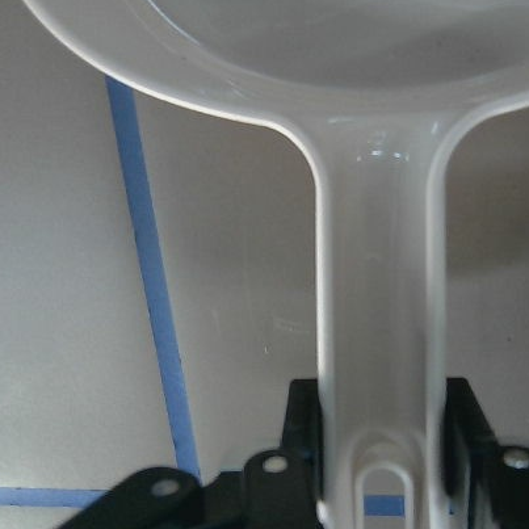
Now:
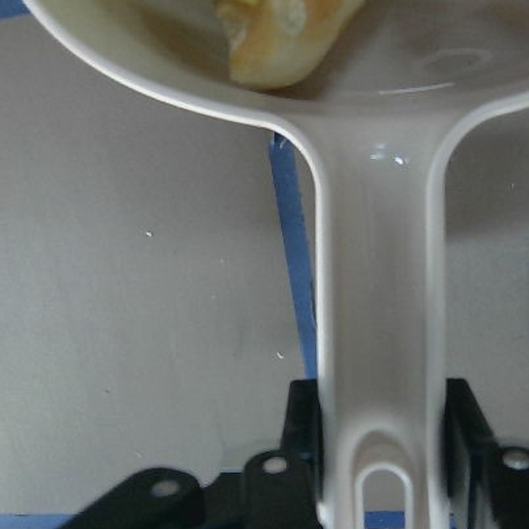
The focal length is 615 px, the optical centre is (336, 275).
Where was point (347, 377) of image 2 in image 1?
moved
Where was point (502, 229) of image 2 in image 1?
out of view
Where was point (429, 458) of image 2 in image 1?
moved
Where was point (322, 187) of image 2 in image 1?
moved
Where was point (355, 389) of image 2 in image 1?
moved
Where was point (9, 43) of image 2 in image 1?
out of view
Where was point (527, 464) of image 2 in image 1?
on the gripper
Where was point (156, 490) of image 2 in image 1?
on the gripper
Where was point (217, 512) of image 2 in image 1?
on the gripper
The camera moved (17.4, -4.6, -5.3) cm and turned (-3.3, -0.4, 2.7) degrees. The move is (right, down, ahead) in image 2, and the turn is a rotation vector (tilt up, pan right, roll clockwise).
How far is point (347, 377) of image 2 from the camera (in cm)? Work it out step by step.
In image 1: it moved, so can't triangulate
Depth by eye ≈ 15.6 cm
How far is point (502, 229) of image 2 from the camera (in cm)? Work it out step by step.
In image 1: out of view, so can't triangulate
Depth by eye ≈ 23.4 cm
